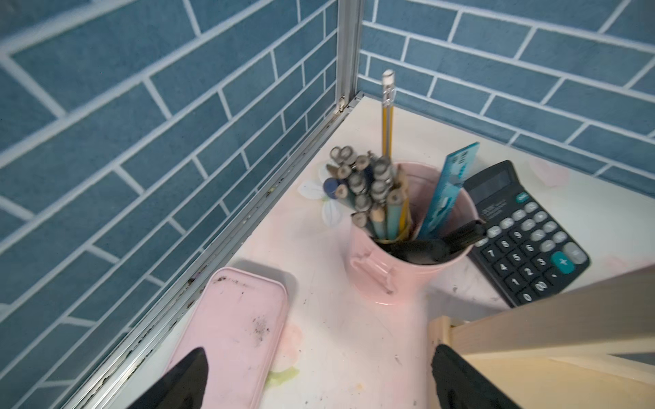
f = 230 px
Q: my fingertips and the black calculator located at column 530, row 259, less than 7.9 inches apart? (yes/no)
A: no
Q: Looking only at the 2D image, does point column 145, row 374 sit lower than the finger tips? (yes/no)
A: yes
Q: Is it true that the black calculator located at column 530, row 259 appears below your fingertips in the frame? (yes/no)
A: no
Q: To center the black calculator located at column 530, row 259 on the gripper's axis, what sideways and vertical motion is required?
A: right: 9 inches, down: 3 inches
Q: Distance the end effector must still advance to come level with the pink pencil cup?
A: 3 inches
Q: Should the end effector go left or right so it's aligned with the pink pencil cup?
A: right
